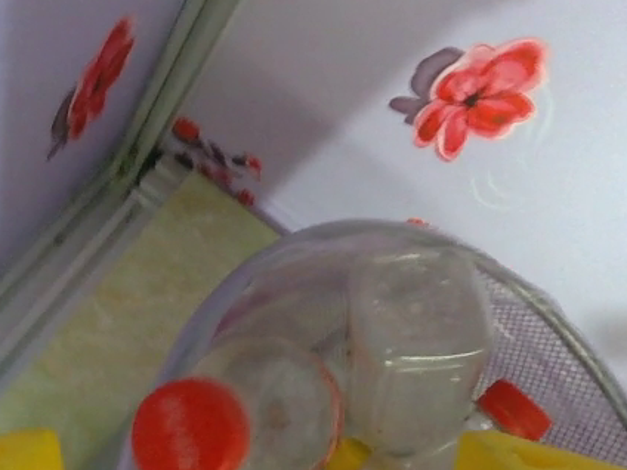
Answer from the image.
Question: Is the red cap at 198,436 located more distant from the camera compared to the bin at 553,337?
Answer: no

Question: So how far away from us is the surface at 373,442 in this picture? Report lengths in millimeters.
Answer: It's 288 mm away.

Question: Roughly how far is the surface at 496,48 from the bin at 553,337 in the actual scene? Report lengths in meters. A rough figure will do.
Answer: My estimate is 0.22 m.

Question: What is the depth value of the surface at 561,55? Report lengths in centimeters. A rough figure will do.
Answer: Its depth is about 42 cm.

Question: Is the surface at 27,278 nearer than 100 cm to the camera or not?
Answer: yes

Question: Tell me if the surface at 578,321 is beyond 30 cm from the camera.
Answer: yes

